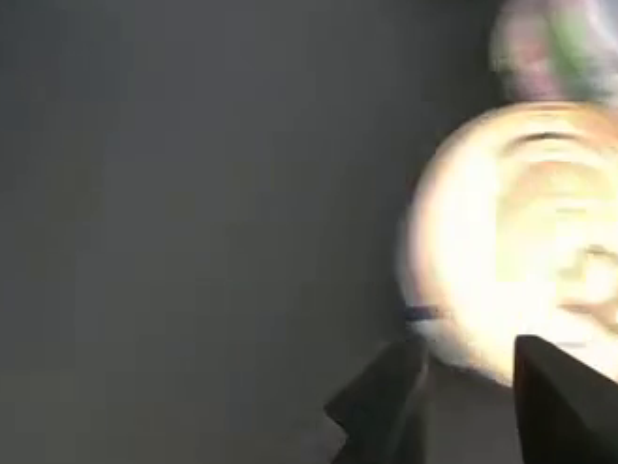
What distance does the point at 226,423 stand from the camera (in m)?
0.189

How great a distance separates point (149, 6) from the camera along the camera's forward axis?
0.213 metres

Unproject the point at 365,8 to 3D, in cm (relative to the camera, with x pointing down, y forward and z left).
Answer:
(-8.0, 22.1, -2.1)

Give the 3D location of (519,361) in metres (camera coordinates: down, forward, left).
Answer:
(0.021, 0.095, -0.035)

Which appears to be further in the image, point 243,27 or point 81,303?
point 243,27

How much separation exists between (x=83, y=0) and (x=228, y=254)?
0.093m

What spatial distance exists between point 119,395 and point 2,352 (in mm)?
34

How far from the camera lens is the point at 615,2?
6.77 inches

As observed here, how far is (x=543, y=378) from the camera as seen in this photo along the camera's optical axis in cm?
8.1

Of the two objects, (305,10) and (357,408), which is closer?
(357,408)

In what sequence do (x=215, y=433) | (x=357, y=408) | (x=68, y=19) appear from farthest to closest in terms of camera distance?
(x=68, y=19) → (x=215, y=433) → (x=357, y=408)

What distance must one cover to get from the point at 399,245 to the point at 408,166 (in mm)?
28

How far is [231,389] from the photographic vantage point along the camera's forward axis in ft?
0.628

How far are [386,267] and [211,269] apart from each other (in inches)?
2.21

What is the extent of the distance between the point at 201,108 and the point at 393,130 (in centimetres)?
6.4

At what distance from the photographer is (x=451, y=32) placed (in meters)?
0.222

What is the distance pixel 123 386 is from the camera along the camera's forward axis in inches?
7.45

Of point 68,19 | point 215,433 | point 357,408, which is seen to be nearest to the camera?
point 357,408

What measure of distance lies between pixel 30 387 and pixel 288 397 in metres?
0.073

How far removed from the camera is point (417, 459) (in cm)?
8.8

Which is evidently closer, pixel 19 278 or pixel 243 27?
pixel 19 278

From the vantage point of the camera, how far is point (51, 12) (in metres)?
0.210

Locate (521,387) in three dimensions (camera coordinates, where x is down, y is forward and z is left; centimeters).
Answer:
(2.5, 9.3, -3.4)
